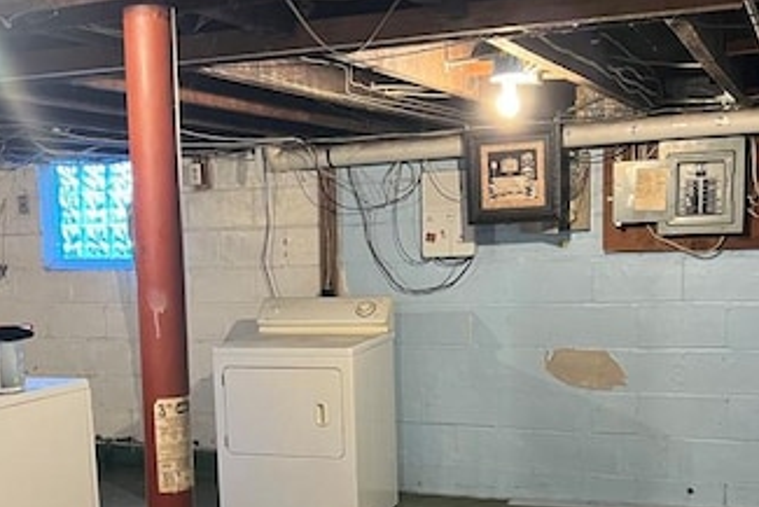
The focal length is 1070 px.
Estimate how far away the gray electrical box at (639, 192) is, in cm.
497.3
